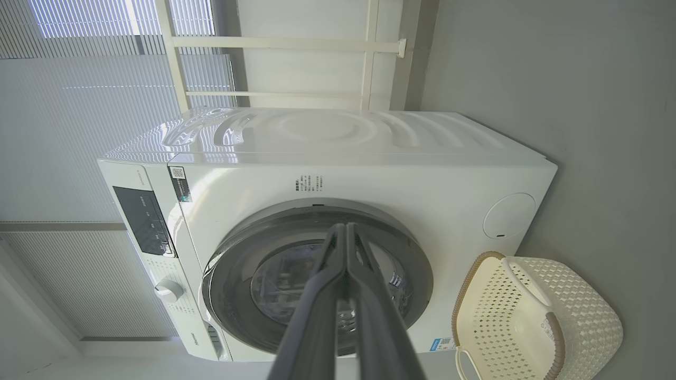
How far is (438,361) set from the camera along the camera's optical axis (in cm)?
102.4

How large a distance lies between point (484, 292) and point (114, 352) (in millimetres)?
2441

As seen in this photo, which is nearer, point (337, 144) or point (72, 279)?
point (337, 144)

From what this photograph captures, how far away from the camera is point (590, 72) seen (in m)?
0.40

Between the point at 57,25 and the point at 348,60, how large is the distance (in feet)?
3.89

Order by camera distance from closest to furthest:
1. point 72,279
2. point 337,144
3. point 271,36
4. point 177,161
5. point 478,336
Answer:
point 177,161 → point 337,144 → point 478,336 → point 271,36 → point 72,279

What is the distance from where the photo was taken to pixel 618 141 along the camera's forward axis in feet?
1.18

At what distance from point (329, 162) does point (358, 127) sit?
16.1 centimetres

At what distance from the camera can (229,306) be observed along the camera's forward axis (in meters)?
0.51

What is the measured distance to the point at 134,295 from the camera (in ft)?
5.43

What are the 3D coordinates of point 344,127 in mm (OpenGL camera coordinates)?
(16, 124, -530)

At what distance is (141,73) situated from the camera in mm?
1079

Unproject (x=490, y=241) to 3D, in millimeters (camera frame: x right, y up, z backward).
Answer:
(317, -109, -528)

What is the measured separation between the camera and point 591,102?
1.307 feet

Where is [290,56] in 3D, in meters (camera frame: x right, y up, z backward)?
(-0.190, 0.541, -1.057)

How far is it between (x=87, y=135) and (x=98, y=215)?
0.45 m

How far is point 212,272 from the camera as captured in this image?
0.45 m

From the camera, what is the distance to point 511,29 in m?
0.57

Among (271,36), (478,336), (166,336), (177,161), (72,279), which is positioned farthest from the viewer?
(166,336)

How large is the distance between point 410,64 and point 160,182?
970 mm

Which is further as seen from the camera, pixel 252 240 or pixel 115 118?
pixel 115 118

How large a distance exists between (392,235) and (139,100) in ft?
4.20

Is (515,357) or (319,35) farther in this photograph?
(319,35)
